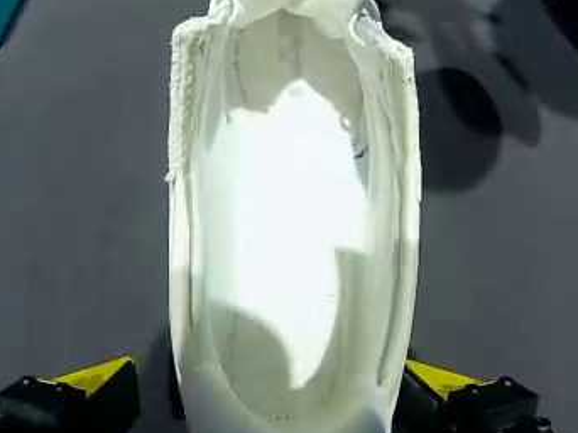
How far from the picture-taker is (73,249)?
184mm

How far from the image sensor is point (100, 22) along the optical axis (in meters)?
0.245

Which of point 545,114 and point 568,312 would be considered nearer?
point 568,312

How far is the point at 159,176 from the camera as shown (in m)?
0.200

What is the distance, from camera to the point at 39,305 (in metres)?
0.172

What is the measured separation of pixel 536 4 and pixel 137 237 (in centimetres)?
47.2

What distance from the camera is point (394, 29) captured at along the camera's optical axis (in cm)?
24.7

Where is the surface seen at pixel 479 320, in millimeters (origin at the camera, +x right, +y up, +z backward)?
(111, -59, -180)

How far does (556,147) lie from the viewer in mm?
223

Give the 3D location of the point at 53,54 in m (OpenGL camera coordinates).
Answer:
(-0.199, 0.141, -0.234)

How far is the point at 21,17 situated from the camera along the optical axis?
0.254 metres

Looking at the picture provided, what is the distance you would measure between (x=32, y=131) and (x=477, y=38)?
366 mm

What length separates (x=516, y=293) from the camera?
0.186m

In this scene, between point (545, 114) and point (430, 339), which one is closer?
point (430, 339)

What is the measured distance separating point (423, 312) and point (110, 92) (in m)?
0.246

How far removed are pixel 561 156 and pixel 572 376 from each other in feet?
0.544

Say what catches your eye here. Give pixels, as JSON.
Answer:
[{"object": "white shoe", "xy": [289, 220]}]
